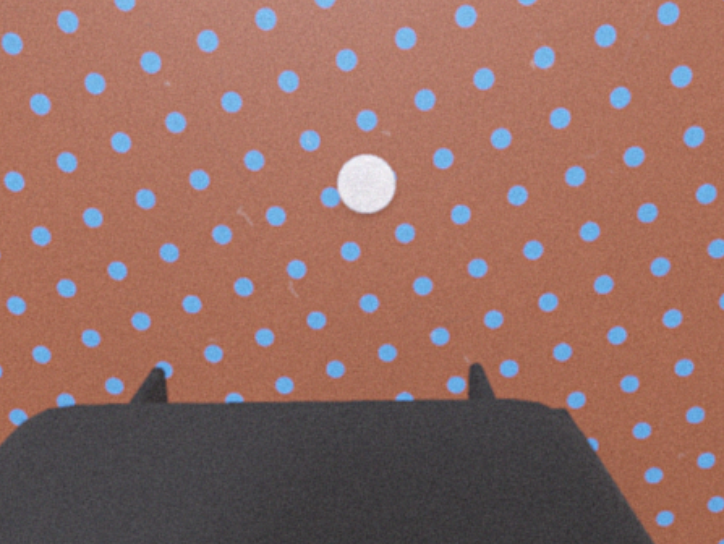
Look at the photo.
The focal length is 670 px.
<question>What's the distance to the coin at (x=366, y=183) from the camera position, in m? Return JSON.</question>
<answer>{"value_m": 0.262}</answer>
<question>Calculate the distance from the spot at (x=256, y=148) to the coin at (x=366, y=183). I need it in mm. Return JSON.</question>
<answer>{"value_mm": 45}</answer>
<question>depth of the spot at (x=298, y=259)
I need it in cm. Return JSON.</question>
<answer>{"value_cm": 27.3}</answer>
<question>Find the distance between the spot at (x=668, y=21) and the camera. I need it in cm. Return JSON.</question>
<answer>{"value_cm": 24.5}</answer>
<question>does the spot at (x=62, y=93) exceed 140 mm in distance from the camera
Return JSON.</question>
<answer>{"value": true}</answer>
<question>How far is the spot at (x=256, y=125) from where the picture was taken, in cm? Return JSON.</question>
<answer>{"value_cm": 25.9}</answer>
